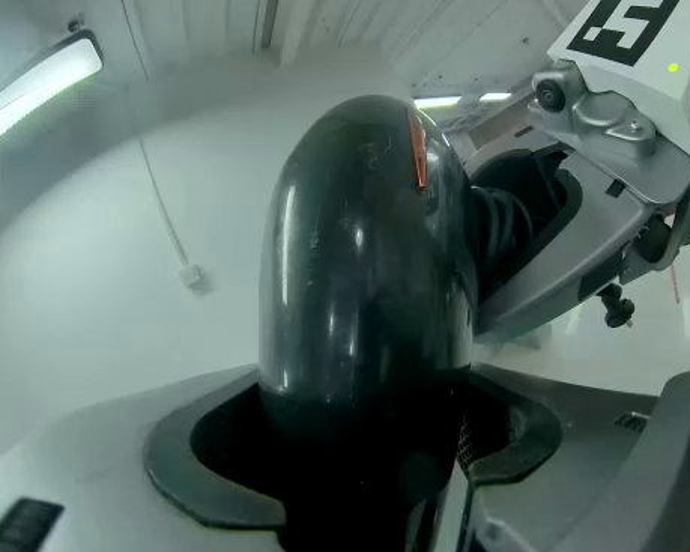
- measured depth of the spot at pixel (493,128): 167.1 in
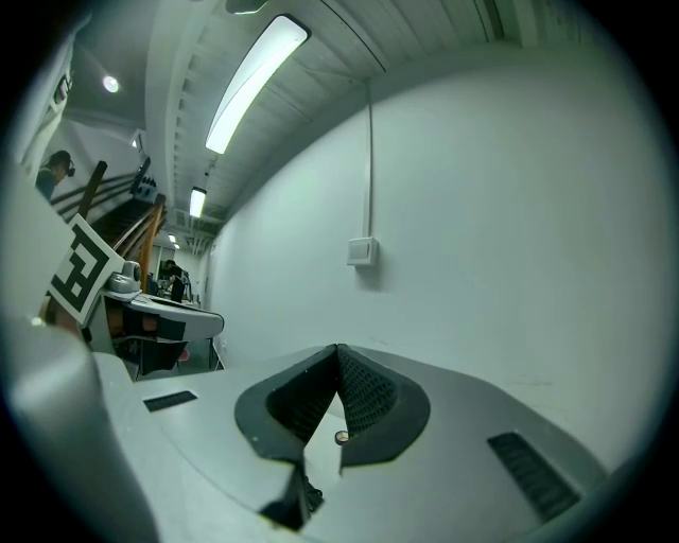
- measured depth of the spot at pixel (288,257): 33.1 in
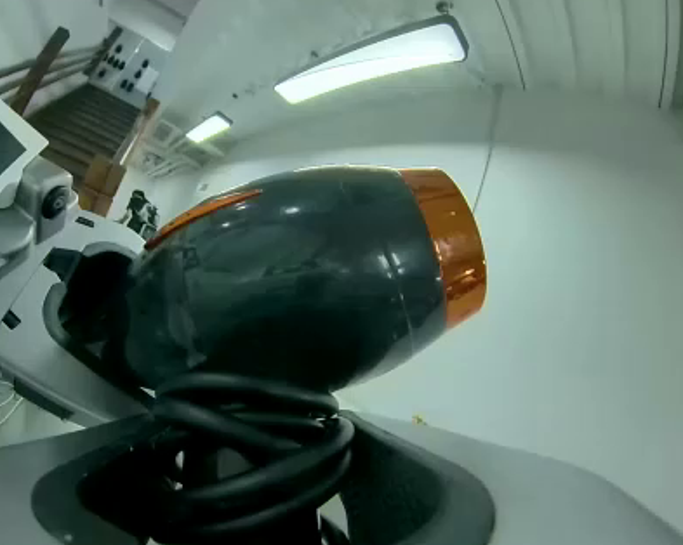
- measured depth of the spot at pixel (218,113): 90.2 in
